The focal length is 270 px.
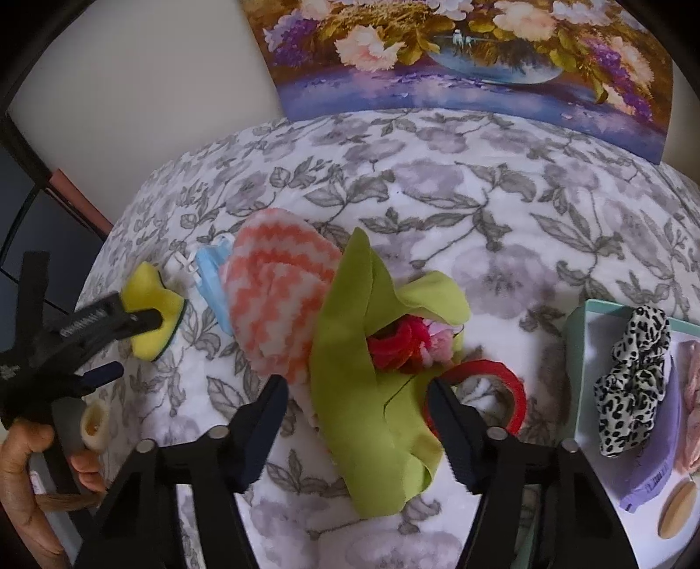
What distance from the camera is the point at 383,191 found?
217 millimetres

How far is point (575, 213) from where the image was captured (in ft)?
0.535

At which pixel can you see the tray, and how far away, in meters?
(577, 350), 0.110 meters

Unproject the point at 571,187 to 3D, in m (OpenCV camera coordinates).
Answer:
(0.205, -0.115, 0.173)

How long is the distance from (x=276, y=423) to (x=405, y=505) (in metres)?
0.097

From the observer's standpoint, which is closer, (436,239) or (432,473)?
(432,473)

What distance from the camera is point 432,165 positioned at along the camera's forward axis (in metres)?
0.204

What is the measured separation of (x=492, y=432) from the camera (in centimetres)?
7.1

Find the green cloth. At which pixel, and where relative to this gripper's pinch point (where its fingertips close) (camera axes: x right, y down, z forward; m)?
[372, 394], offset (0.008, 0.010, 0.012)

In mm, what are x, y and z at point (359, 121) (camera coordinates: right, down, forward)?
(7, -243, 290)

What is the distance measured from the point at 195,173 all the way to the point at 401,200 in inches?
15.37

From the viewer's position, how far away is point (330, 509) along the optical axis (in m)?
0.133

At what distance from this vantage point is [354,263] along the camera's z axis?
12.8 centimetres

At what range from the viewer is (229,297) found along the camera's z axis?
0.148 meters

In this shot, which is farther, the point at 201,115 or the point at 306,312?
the point at 201,115

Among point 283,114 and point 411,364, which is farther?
point 283,114

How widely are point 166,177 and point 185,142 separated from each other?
0.330 feet

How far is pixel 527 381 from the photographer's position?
5.25 inches

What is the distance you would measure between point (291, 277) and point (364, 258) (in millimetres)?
45
